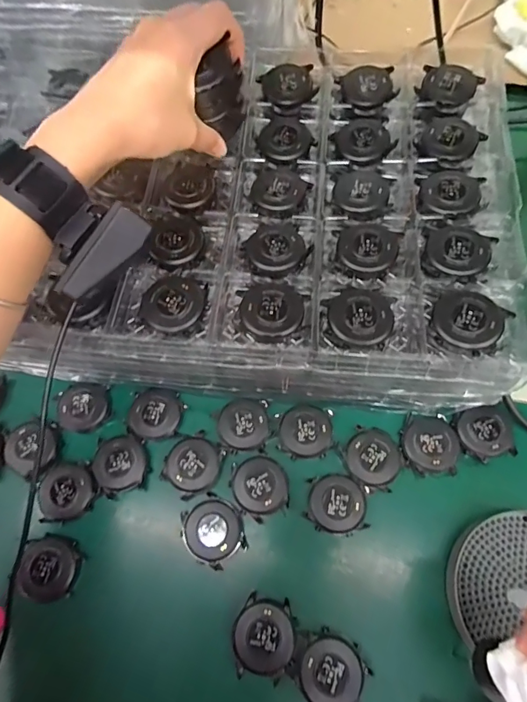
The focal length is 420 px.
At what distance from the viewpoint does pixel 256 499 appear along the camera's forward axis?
1.095ft

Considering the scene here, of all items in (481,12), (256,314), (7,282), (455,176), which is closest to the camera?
(7,282)

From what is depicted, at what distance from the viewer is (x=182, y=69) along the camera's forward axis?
271 mm

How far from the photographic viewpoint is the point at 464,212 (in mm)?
324

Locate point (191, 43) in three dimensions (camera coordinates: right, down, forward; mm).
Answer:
(-46, -196, 269)

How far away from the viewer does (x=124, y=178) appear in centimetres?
35.3

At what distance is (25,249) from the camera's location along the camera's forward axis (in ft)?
0.791

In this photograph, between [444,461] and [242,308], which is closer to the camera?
[242,308]

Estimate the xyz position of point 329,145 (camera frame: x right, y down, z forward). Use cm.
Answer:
(5.9, -18.2, 37.5)

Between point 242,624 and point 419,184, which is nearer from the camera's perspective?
point 242,624

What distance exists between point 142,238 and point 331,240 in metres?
0.148

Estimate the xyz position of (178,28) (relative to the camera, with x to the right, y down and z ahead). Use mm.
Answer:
(-54, -203, 265)

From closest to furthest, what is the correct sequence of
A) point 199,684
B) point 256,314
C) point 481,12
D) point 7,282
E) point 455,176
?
point 7,282 < point 256,314 < point 455,176 < point 199,684 < point 481,12

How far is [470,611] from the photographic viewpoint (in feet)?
0.985

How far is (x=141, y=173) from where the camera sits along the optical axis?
0.356m

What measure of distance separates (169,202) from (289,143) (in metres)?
0.116

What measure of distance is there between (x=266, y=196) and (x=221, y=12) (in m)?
0.122

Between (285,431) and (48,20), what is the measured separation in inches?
17.45

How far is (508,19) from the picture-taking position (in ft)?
1.741

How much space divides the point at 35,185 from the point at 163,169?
0.151 metres

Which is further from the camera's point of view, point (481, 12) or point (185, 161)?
point (481, 12)

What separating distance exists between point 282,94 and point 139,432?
0.329m

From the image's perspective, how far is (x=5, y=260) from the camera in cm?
23.4
